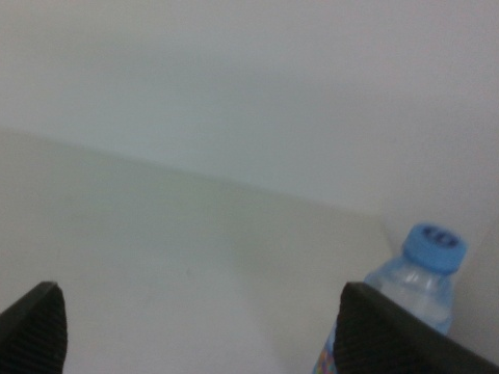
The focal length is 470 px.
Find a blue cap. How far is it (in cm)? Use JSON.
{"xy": [435, 248], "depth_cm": 24.6}
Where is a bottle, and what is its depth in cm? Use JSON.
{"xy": [412, 278], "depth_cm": 26.4}
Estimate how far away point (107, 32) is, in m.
0.581
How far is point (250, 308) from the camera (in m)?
0.424
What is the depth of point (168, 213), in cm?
53.4
